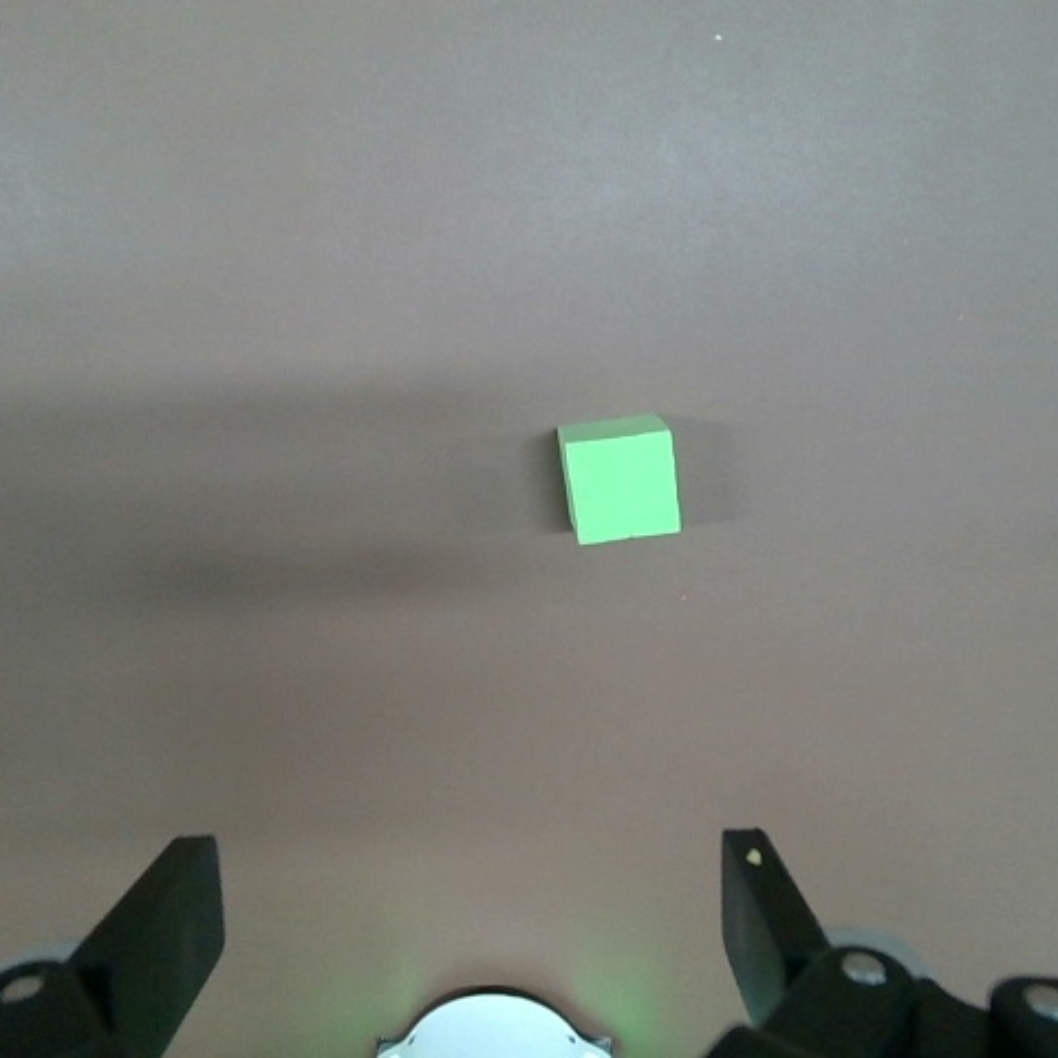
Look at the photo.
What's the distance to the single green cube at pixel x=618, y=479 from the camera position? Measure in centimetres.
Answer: ~47.8 centimetres
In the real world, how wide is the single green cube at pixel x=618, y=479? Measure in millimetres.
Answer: ~61 millimetres
